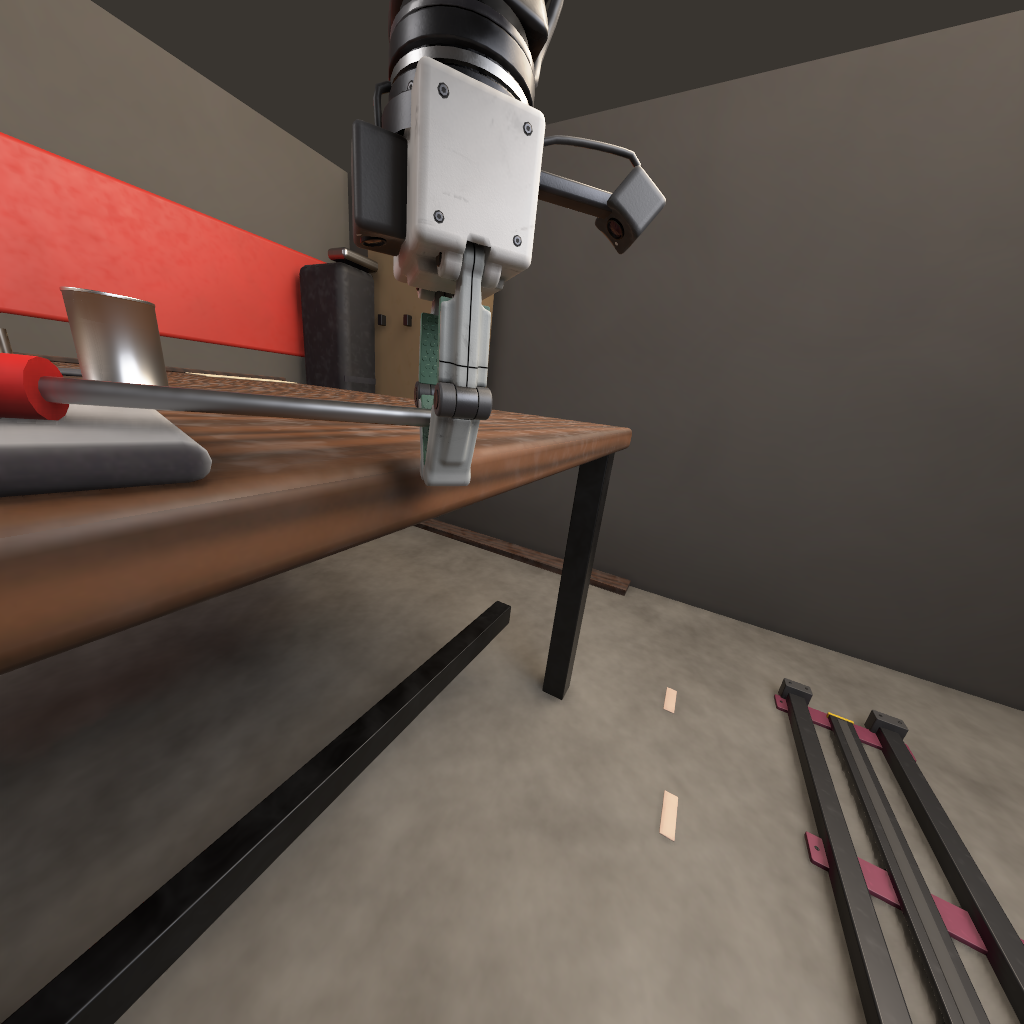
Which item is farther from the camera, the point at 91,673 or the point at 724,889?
the point at 91,673

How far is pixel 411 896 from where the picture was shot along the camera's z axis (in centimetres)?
61.2

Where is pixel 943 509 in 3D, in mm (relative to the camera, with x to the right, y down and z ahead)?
(1433, -8, 1194)

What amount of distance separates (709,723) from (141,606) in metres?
1.269

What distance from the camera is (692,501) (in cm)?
154.9

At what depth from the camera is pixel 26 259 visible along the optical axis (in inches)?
46.45

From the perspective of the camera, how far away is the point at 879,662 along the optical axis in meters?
1.367

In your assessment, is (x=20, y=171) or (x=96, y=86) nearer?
(x=20, y=171)

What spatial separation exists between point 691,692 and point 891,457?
105.2cm

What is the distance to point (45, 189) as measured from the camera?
1180 mm

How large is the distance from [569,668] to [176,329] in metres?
2.077

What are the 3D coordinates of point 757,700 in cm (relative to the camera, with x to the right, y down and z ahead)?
(77.1, 59.2, 112.9)

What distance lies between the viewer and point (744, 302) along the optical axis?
1.317 meters

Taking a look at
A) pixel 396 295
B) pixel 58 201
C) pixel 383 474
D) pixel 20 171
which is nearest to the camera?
pixel 383 474

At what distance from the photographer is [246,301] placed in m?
1.729

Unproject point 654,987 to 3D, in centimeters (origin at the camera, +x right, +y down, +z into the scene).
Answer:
(21.6, 72.0, 54.4)

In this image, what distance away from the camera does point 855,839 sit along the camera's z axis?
773mm

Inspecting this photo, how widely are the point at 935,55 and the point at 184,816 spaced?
2605 millimetres

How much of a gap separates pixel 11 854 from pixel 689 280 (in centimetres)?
225.5

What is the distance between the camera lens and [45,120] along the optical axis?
1.156 metres

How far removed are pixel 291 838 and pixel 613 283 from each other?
74.23 inches

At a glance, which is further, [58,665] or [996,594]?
[996,594]

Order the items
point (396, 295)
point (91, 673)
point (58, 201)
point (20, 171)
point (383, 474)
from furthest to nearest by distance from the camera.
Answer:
point (396, 295), point (58, 201), point (20, 171), point (91, 673), point (383, 474)
